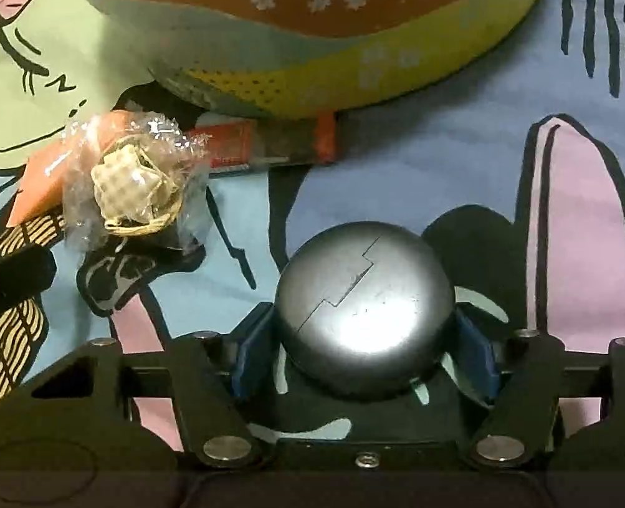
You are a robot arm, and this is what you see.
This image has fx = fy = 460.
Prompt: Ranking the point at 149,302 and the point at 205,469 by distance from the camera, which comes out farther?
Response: The point at 149,302.

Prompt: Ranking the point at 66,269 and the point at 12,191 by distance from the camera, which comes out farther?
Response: The point at 12,191.

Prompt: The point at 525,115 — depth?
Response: 17.4 cm.

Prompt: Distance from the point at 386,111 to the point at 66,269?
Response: 16.7 cm.

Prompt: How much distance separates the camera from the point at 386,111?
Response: 19.4 cm.

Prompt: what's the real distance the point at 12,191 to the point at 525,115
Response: 28.1 cm.

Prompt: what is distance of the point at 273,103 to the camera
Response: 19.4 cm.

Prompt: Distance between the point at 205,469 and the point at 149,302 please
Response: 13.6 cm.

